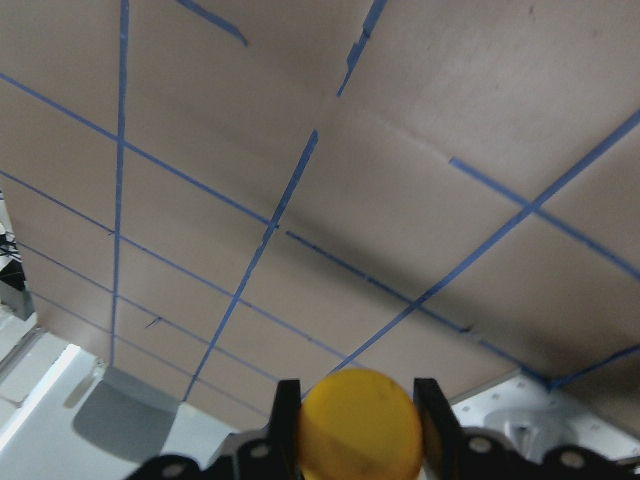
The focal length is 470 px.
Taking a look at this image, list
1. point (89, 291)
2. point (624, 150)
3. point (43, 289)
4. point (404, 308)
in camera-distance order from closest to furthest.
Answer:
point (624, 150) < point (404, 308) < point (89, 291) < point (43, 289)

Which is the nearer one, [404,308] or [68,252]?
[404,308]

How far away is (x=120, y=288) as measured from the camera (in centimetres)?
99.1

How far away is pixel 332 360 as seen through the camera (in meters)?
0.902

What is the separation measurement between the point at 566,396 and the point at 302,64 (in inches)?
24.40

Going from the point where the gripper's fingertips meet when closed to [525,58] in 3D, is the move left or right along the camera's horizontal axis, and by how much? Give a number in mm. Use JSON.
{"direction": "right", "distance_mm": 161}

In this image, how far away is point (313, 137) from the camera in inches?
20.90

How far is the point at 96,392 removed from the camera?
2.148m

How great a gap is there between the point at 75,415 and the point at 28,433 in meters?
0.231

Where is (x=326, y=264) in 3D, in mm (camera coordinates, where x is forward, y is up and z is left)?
(693, -36, -6)

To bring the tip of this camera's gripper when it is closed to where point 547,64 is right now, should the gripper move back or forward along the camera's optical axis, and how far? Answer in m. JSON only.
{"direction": "forward", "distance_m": 0.232}

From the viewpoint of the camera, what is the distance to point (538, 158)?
1.498ft

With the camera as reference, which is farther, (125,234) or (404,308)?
(125,234)

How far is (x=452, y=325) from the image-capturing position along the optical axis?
69.6cm

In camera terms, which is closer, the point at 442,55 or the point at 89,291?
the point at 442,55

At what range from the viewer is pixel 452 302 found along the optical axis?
65.8cm

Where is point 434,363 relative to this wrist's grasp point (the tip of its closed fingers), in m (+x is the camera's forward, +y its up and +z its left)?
(0.623, -0.150, -0.177)

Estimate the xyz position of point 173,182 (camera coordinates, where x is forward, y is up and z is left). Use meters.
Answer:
(0.674, 0.083, 0.215)

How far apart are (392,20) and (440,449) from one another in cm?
38.2

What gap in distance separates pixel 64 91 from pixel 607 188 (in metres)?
0.656

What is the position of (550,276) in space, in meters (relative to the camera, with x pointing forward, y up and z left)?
(0.561, -0.044, -0.275)

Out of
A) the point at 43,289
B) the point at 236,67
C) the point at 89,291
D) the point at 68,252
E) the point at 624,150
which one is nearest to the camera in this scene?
the point at 624,150

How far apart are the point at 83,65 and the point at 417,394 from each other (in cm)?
59.3

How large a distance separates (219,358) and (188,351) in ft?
0.288

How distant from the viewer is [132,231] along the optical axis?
0.808m

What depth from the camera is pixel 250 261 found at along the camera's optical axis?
2.471ft

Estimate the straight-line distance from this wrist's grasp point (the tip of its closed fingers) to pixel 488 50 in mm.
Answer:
352
